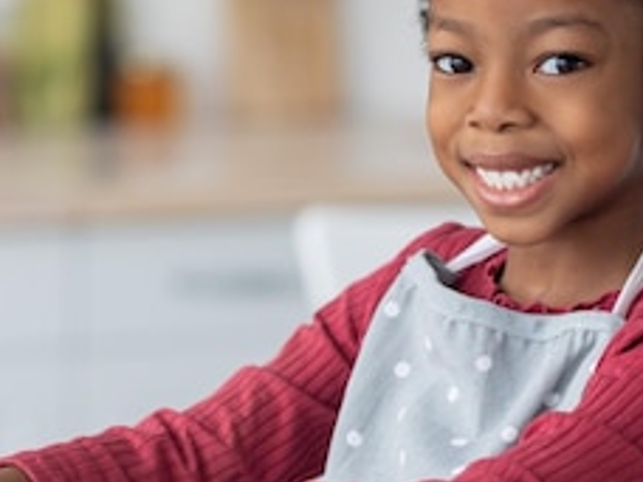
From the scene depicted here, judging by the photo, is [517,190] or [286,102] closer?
[517,190]

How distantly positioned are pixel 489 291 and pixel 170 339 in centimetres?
157

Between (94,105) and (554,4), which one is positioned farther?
(94,105)

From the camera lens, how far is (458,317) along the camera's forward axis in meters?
1.53

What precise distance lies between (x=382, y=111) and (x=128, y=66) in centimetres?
38

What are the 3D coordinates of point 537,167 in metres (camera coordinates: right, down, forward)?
(0.11, -0.04, 1.43)

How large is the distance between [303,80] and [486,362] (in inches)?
91.3

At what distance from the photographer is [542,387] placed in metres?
1.47

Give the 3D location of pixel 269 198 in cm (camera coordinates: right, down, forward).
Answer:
(-6, -5, 312)

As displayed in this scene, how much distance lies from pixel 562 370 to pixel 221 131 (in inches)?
89.2

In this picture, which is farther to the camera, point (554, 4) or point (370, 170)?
point (370, 170)

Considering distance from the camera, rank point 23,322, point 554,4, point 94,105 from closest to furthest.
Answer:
point 554,4 → point 23,322 → point 94,105

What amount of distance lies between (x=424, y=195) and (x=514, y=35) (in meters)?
1.74

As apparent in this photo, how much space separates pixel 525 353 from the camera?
150 centimetres

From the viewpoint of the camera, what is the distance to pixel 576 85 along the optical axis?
1418mm

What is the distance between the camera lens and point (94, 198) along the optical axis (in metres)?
3.04

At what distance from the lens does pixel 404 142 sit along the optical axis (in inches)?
139

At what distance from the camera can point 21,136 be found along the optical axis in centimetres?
358

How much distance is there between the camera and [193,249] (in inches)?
122

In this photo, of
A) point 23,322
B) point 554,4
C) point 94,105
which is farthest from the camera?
point 94,105

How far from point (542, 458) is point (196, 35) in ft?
8.19

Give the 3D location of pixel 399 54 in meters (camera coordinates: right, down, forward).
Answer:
(0.11, -0.26, 3.87)

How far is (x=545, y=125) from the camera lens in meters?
1.42
